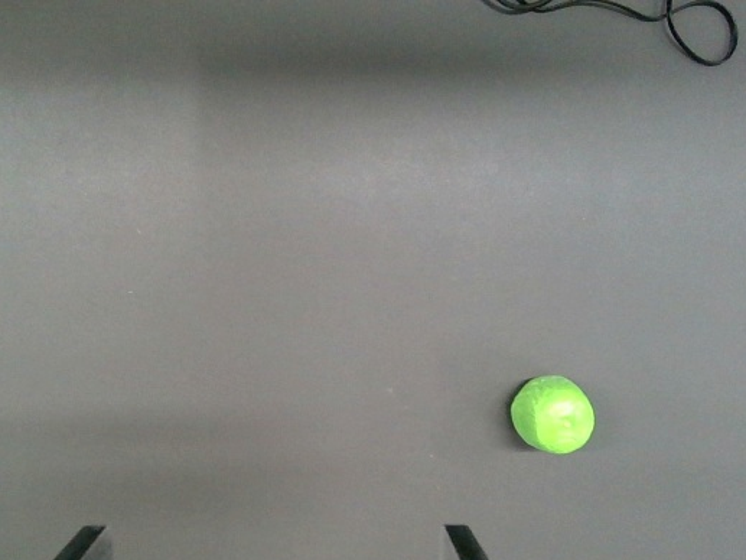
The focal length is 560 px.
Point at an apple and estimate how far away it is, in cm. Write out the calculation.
Position in the image: (551, 414)
Endpoints: (552, 375), (552, 453)
Span in the image = 453 − 375 = 78 px
True span ≈ 7.9 cm
Depth = focal length × true span ÷ span in the image = 560 × 7.9 ÷ 78 = 56.7 cm
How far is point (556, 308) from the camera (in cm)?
57.3
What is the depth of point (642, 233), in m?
0.558
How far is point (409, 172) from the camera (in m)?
0.555
